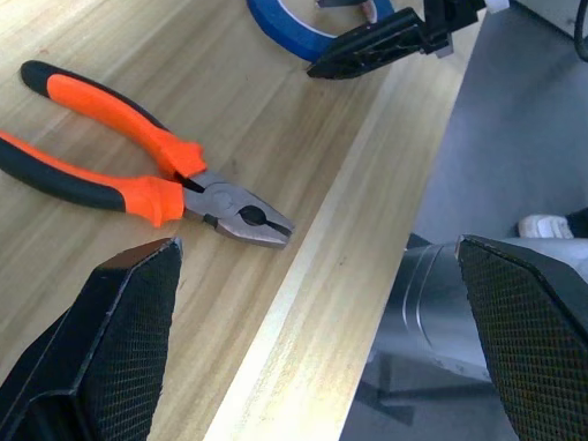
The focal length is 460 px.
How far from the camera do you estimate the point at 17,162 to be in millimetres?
187

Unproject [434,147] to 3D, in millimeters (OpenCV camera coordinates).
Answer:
(97, -51, 319)

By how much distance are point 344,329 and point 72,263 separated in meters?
0.136

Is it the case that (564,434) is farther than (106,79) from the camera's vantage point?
No

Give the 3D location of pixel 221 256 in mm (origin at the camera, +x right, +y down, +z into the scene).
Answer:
(-37, 18, 229)

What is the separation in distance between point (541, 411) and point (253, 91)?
24.5cm

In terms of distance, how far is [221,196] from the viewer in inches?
8.54

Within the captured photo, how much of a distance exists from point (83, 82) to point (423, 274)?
26.6 centimetres

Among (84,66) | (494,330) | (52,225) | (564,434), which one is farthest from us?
(84,66)

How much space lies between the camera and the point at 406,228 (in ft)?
0.921

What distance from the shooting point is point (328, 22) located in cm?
33.3

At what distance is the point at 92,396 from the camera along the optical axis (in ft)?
0.196

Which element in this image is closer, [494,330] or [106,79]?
[494,330]

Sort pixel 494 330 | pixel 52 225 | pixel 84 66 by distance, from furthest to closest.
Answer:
1. pixel 84 66
2. pixel 52 225
3. pixel 494 330

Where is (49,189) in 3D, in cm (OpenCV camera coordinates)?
(-10.6, -1.3, 19.1)

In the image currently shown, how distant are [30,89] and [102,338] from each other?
21.7 cm

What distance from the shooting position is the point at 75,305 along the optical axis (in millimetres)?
69

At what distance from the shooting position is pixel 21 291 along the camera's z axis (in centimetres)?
19.0

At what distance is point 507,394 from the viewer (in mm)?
85

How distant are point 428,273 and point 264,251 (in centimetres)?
16.2

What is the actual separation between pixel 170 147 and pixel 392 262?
0.140m

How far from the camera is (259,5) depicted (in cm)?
29.9

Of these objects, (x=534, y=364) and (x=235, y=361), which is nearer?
(x=534, y=364)
